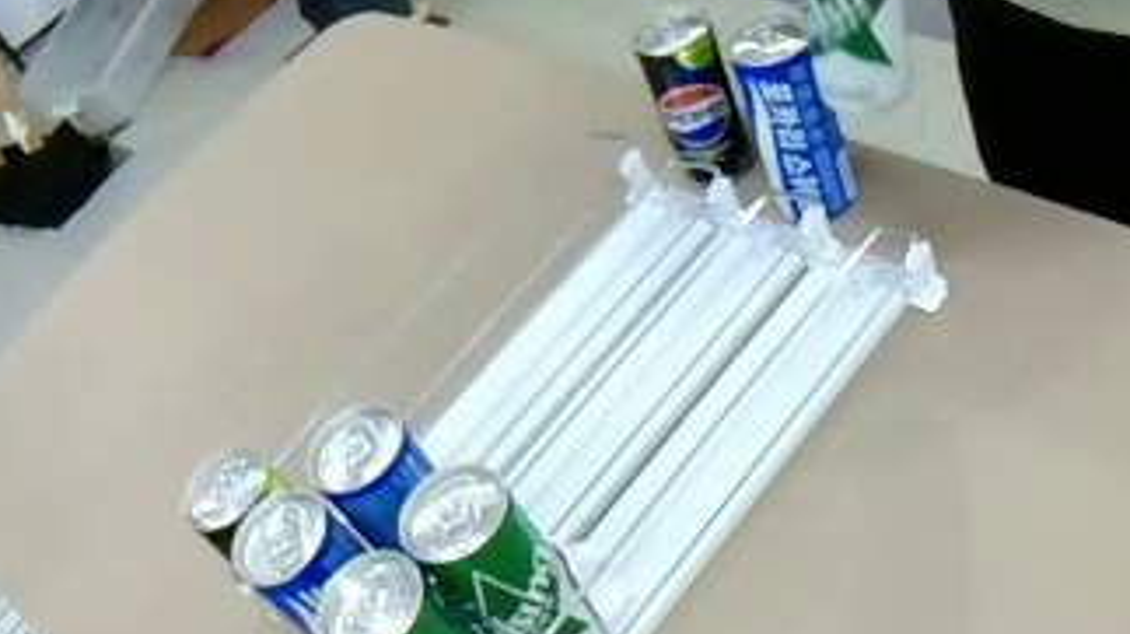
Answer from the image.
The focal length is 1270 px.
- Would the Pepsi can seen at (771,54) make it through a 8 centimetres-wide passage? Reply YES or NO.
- YES
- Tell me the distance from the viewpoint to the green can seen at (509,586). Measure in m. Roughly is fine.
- ~0.56 metres
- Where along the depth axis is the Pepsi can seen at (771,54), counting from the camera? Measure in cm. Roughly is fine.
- ~69 centimetres
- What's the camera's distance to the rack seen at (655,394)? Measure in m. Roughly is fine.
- ~0.74 metres
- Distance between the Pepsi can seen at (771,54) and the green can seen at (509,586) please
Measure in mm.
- ~340 millimetres
